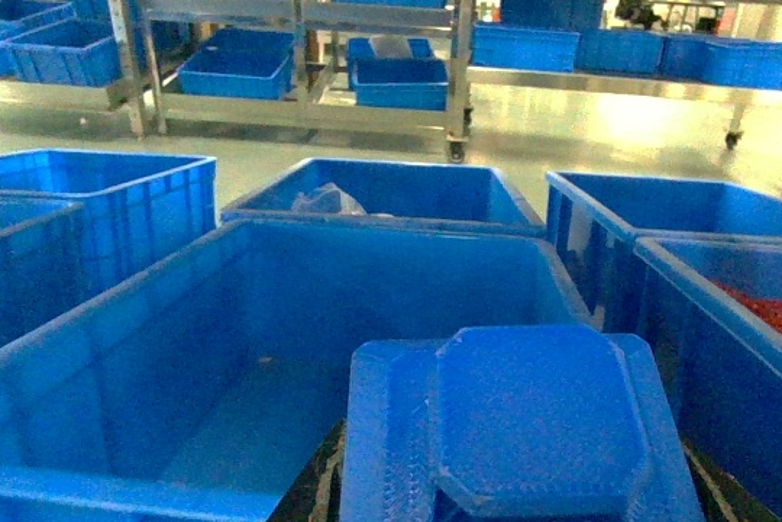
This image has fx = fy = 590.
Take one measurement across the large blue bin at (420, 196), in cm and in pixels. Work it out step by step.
Actual span ≈ 34.1 cm
Endpoints: (262, 188), (525, 202)
Apparent span = √((525 − 262)² + (202 − 188)²) = 263 px
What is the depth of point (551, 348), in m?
0.075
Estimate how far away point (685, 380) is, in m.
0.492
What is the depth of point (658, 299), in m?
0.557
